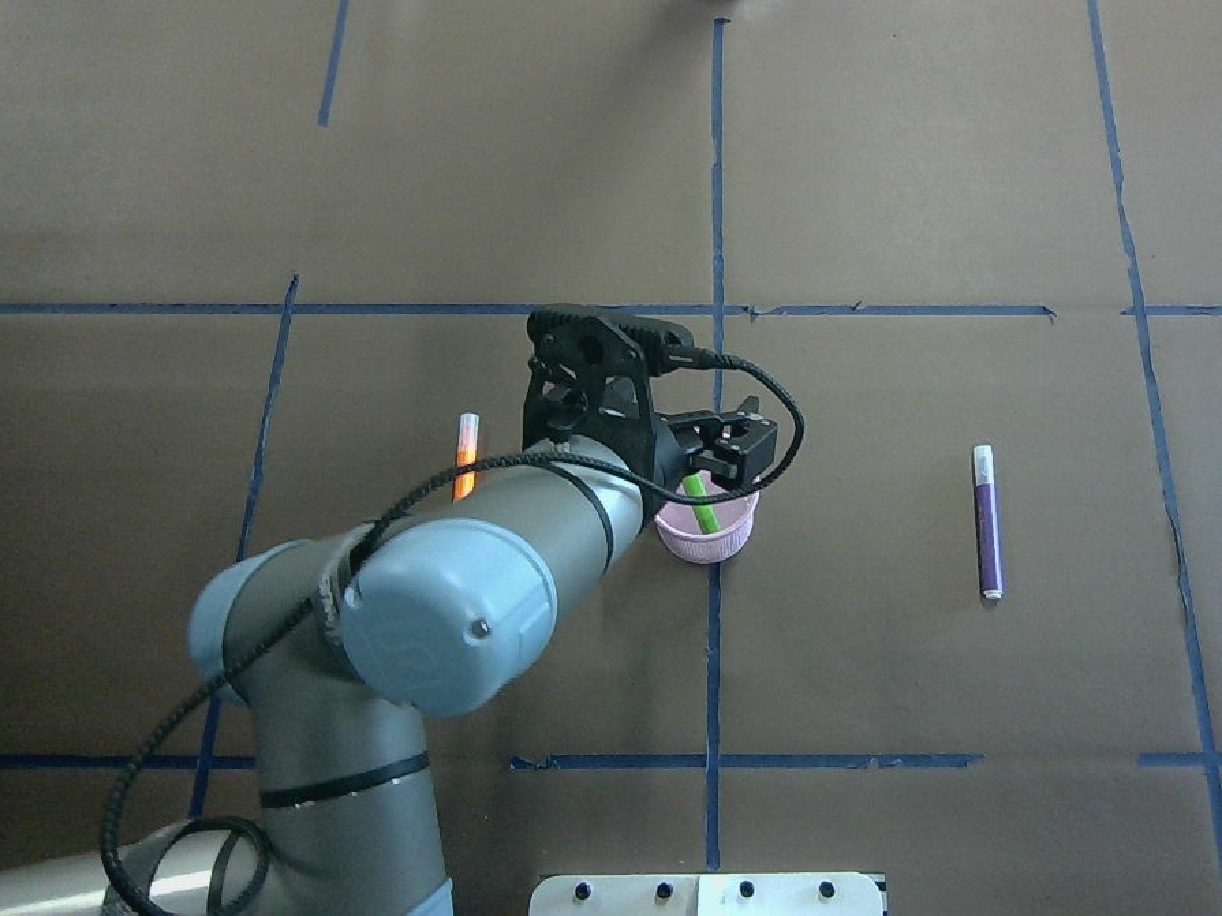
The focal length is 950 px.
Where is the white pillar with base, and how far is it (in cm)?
(555, 893), 71.0 cm
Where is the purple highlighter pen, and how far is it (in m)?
(983, 463), 0.842 m
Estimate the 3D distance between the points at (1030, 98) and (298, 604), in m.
0.85
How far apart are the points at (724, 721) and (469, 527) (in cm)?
43.0
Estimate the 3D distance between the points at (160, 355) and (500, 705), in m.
0.46
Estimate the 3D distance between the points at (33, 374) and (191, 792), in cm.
41.2
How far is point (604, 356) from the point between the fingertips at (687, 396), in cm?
18.5
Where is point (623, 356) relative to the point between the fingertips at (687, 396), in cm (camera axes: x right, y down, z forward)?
-2.2, -1.5, -18.6
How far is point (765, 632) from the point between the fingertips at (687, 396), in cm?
23.4
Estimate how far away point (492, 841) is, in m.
0.73
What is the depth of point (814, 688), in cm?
77.5
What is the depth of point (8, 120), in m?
0.97
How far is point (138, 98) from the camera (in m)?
0.98
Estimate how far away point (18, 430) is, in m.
0.85
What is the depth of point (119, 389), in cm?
86.0
